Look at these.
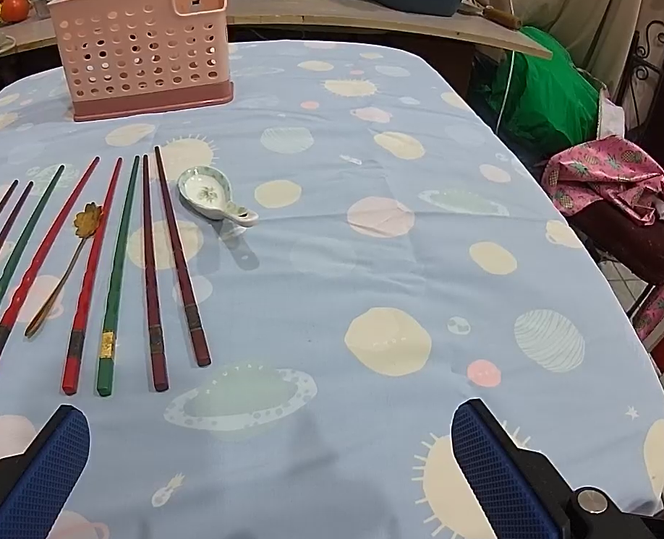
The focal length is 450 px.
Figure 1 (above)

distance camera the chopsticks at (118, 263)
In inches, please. about 10.5 in
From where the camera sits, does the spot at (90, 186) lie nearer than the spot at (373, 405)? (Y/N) N
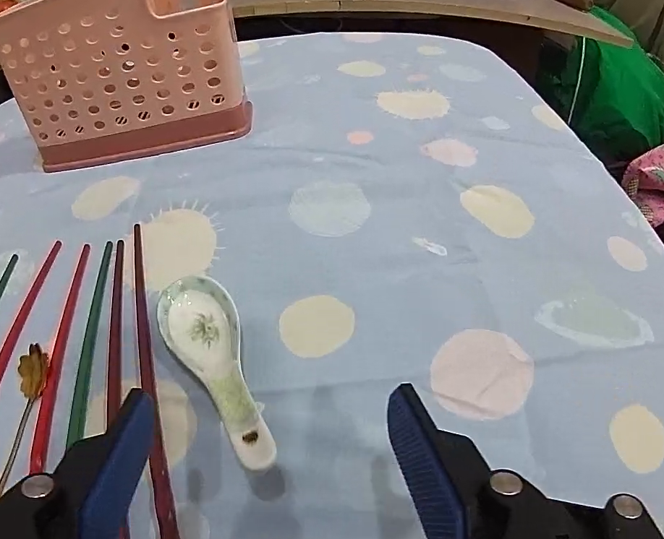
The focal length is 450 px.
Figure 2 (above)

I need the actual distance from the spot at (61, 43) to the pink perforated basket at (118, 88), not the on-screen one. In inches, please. about 2.2 in
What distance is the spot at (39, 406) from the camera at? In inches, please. about 6.9 in
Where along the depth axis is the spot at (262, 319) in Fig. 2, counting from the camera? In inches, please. about 8.2 in
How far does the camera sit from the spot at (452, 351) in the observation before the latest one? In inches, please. about 9.5 in
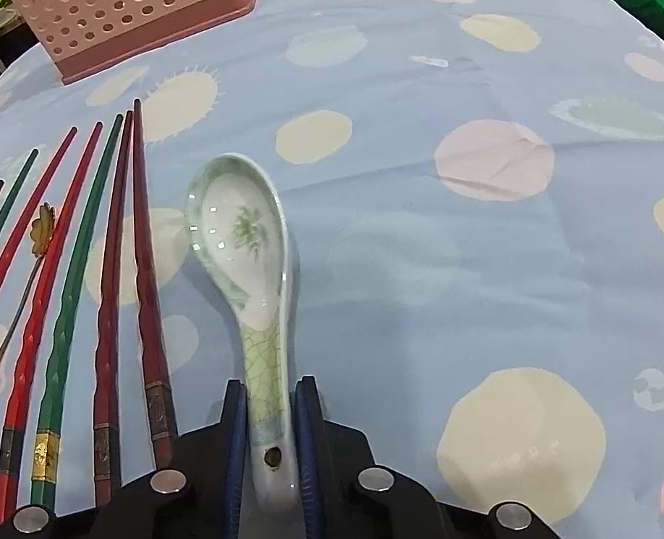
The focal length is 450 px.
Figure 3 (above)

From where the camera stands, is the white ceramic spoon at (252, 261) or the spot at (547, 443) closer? the spot at (547, 443)
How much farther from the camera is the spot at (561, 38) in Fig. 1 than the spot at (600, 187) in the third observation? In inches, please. 39.3 in
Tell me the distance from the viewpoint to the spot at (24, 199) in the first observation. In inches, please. about 12.4 in
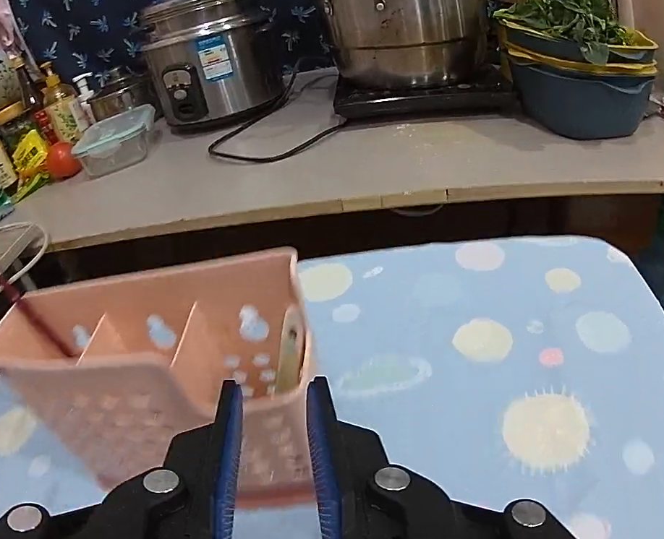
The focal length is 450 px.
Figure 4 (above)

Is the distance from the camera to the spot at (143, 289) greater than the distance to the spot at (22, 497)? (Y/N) N
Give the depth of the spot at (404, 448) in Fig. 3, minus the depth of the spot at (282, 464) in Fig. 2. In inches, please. -1.9 in
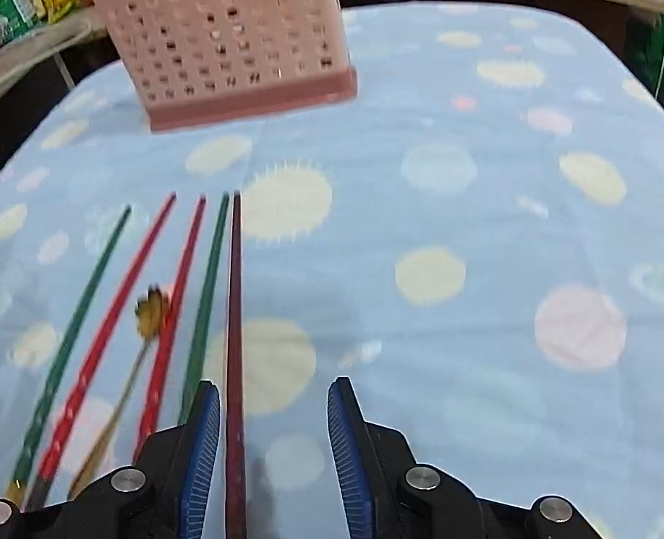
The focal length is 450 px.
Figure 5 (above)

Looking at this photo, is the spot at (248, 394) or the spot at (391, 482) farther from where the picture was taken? the spot at (248, 394)
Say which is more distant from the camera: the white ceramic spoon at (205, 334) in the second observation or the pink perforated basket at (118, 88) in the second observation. the pink perforated basket
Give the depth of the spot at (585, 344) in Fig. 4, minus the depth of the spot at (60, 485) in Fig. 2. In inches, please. 9.5 in
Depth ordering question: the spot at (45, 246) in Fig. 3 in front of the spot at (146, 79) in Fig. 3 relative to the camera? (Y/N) Y
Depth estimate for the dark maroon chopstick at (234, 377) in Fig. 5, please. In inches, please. about 7.7 in
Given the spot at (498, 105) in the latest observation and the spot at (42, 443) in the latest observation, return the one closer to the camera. the spot at (42, 443) in the latest observation
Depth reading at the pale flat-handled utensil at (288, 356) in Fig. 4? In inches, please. about 9.3 in
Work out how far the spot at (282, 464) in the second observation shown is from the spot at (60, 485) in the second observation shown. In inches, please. about 4.3 in
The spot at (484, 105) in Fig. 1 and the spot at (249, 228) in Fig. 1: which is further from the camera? the spot at (484, 105) in Fig. 1
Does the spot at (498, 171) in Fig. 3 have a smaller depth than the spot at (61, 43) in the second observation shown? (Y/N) Y
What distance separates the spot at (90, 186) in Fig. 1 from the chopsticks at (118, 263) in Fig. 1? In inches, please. about 4.4 in
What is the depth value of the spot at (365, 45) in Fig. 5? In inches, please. about 16.0 in
